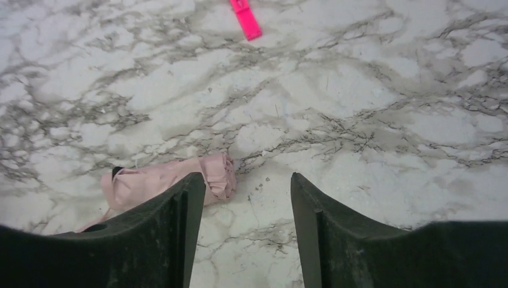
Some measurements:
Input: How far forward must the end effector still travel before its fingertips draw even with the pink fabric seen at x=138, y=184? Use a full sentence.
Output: Ignoring sideways offset, the pink fabric seen at x=138, y=184 is ahead of the fingertips along the tool axis by 3.3 in.
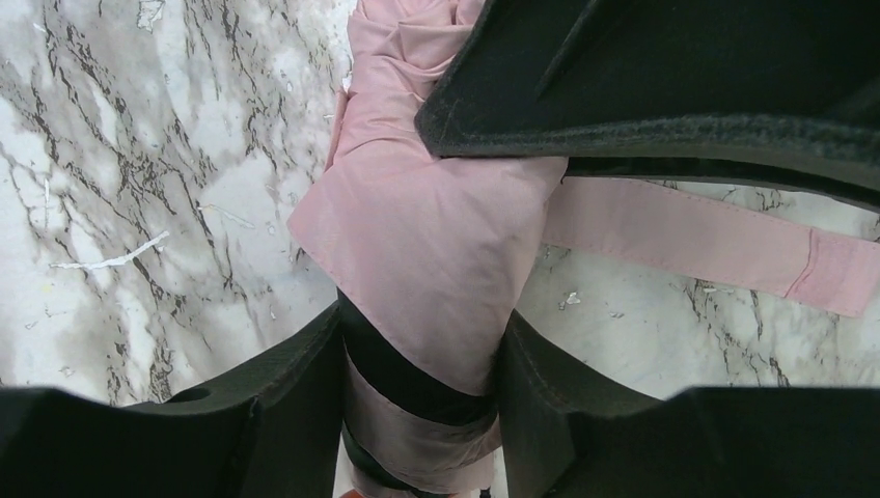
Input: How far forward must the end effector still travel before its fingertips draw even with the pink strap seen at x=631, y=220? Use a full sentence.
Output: Ignoring sideways offset, the pink strap seen at x=631, y=220 is ahead of the fingertips along the tool axis by 1.3 in.
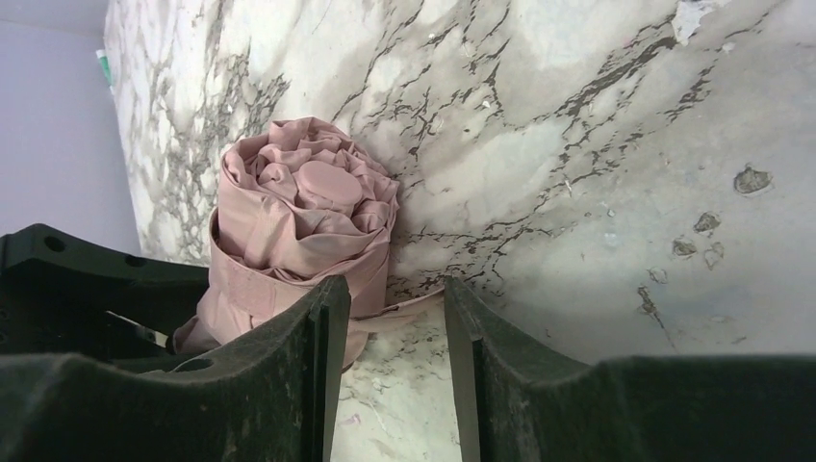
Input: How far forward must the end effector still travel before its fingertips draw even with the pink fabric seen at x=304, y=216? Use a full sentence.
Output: Ignoring sideways offset, the pink fabric seen at x=304, y=216 is ahead of the fingertips along the tool axis by 0.4 in.
